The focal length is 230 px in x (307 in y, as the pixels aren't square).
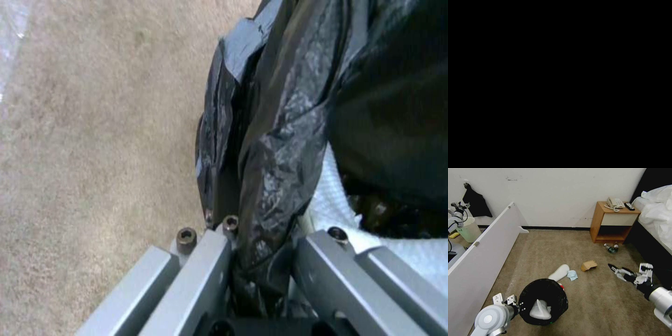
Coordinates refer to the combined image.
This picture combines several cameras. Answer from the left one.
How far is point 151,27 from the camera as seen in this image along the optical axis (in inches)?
12.46

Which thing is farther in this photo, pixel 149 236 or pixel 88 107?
pixel 149 236

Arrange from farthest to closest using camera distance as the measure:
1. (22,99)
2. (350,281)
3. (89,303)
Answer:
(89,303)
(22,99)
(350,281)

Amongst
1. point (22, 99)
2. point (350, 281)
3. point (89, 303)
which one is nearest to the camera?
point (350, 281)

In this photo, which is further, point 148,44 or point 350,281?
point 148,44

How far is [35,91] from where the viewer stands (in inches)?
11.11

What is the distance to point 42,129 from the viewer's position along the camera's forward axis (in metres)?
0.287

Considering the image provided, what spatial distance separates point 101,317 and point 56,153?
0.299m

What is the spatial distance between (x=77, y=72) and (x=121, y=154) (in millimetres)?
96

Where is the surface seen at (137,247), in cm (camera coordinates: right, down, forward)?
(-12.6, 8.7, 33.3)

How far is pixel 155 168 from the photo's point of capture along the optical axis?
333mm

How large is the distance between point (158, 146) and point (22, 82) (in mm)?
171

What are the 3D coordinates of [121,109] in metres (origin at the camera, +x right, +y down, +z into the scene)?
(-0.141, -0.061, 0.313)

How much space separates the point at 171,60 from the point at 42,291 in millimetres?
293

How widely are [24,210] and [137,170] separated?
14.4cm

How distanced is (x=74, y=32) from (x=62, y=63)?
3.4cm

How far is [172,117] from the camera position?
334 mm

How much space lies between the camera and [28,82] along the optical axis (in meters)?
0.280

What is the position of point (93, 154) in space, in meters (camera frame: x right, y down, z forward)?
(-0.176, -0.013, 0.307)

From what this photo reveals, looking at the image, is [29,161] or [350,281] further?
[29,161]

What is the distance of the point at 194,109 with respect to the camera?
0.343 metres

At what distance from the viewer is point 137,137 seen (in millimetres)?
322

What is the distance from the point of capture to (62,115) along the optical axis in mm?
293
